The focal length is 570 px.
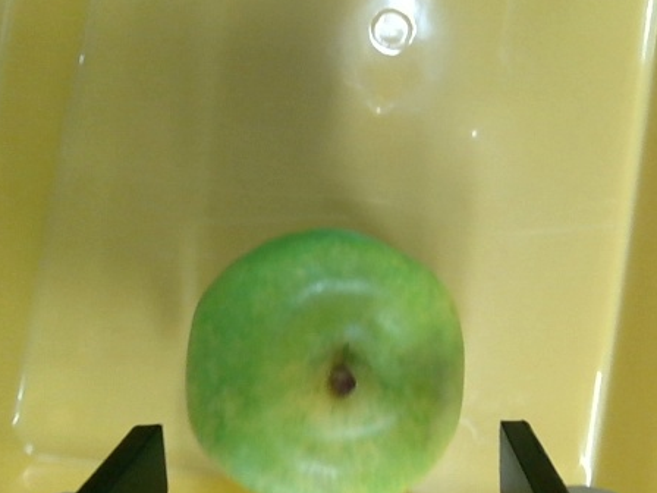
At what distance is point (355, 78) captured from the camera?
0.207 metres

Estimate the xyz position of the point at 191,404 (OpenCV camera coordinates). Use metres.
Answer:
(-0.035, 0.040, 0.148)

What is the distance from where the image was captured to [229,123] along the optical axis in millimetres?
204

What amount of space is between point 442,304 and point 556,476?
0.166ft

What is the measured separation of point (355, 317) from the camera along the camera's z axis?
138mm

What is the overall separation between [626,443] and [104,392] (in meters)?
0.191

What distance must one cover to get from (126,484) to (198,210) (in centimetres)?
9.8

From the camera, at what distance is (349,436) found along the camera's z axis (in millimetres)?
138

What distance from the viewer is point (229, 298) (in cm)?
14.5

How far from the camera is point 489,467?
212mm

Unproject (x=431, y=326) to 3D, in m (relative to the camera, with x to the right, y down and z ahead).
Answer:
(0.026, 0.020, 0.143)

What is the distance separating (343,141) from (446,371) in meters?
0.097

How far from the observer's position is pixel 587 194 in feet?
0.701

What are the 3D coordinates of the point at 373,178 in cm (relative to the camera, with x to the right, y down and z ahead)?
(1.7, -2.5, 20.8)

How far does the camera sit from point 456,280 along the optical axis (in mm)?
211

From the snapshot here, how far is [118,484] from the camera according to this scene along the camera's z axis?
0.126 meters

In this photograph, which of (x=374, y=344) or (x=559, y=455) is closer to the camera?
(x=374, y=344)

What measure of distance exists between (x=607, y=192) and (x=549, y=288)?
0.146ft

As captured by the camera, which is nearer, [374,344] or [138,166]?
[374,344]

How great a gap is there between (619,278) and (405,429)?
12.5 centimetres

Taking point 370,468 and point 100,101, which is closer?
point 370,468
